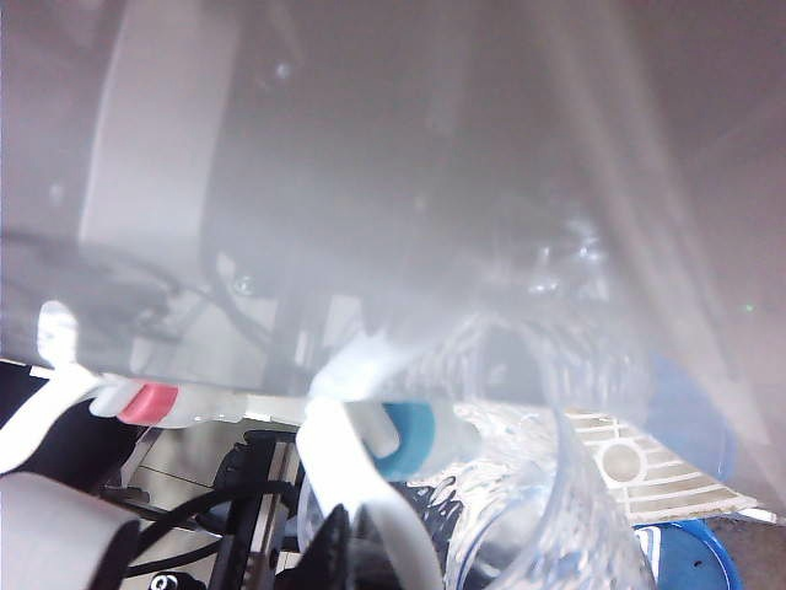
Horizontally, the red-banded tap located at (147, 398) is offset from the gripper to the left.
Judging by eye, the red-banded tap located at (147, 398) is 7 inches from the camera.
